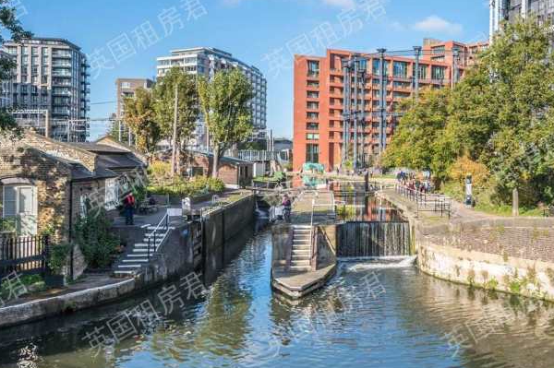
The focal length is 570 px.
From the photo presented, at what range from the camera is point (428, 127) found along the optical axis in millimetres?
47715

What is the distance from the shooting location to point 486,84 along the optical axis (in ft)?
90.3

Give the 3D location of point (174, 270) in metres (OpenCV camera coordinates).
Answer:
(-4.58, 3.96, 27.88)

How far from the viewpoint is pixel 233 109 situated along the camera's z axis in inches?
2347

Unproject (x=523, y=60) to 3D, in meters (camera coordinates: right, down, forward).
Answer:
(12.05, -6.03, 26.12)

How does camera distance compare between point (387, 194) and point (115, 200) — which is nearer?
point (115, 200)

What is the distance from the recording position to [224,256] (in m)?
35.3

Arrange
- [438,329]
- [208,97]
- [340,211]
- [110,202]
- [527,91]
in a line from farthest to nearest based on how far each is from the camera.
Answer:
[208,97], [340,211], [110,202], [527,91], [438,329]

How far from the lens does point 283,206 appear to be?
37.8 m

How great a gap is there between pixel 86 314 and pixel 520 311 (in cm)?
1579

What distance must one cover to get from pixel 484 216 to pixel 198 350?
662 inches

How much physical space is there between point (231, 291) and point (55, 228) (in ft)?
24.9

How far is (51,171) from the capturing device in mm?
23944

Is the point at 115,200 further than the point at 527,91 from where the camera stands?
Yes

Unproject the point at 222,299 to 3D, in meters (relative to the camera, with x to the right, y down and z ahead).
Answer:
(-2.16, 4.75, 24.76)

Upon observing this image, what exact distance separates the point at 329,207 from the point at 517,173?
15321mm

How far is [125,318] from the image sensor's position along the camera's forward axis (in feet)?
70.0

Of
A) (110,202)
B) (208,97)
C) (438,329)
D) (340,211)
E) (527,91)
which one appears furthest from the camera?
(208,97)

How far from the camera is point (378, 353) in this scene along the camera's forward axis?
17.2 m

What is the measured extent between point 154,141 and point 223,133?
8.68 meters

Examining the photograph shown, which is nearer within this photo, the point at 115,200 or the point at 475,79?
the point at 475,79

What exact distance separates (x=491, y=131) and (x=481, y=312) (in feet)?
33.4

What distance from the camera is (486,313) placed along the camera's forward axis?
2095 centimetres
